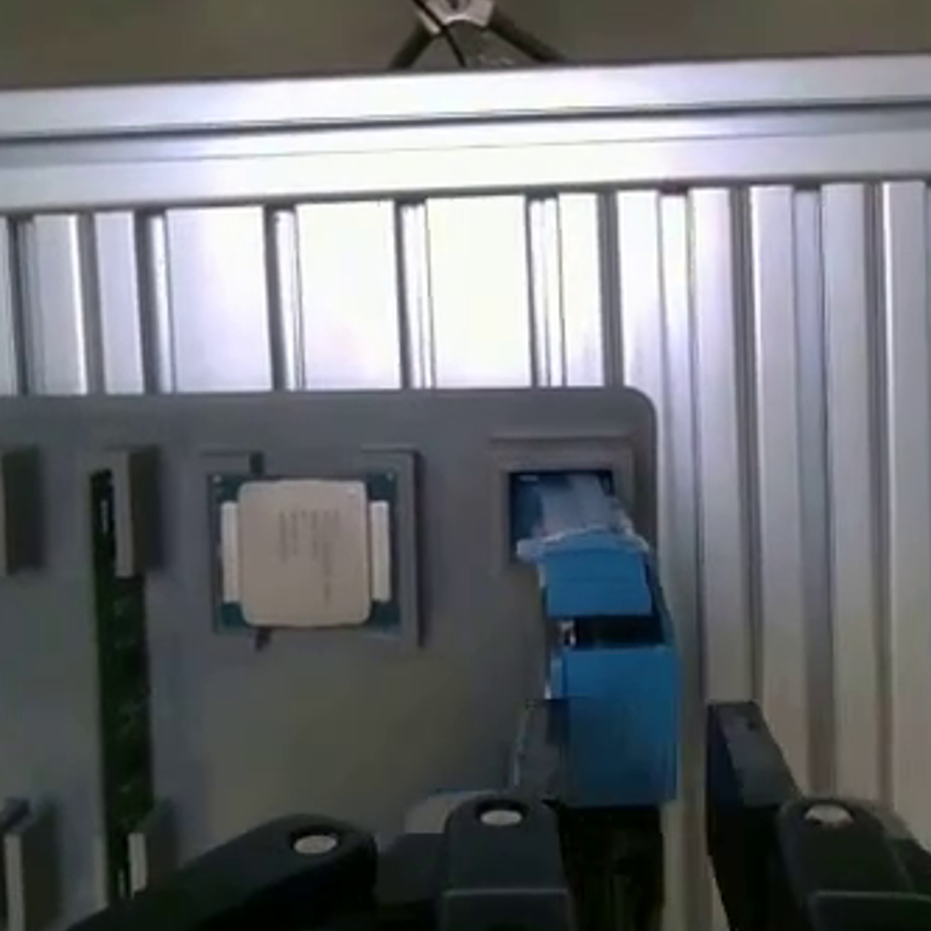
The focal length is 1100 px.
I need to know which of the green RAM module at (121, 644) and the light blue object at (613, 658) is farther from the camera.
the green RAM module
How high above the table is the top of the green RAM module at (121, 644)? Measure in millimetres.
24 millimeters
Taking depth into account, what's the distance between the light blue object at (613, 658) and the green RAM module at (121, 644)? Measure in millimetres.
197 millimeters
